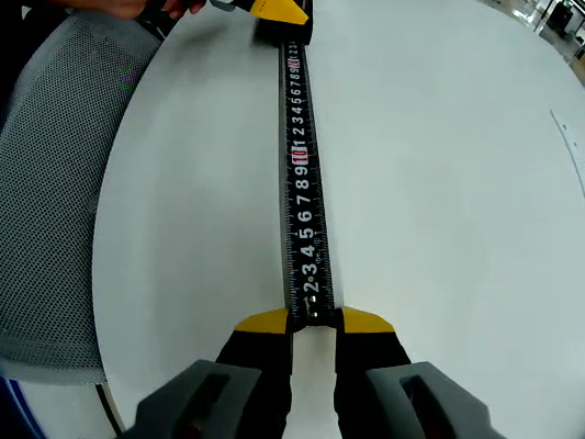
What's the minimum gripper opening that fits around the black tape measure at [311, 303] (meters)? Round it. 0.02 meters
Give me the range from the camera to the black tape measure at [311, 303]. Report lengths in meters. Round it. 0.10 meters
